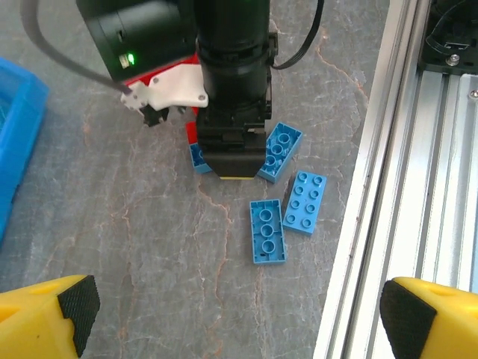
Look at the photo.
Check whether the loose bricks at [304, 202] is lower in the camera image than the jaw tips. no
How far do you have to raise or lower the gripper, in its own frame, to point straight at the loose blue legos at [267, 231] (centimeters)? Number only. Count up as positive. -10.8
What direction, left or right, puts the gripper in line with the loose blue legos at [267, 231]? right
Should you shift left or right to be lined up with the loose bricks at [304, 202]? right
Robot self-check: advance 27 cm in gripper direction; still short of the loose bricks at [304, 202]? no
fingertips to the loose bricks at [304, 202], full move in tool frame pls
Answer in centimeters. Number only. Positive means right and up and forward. (6.8, -8.2, 19.8)
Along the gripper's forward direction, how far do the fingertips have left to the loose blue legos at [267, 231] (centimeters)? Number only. 18.3
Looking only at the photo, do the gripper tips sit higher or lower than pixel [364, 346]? higher
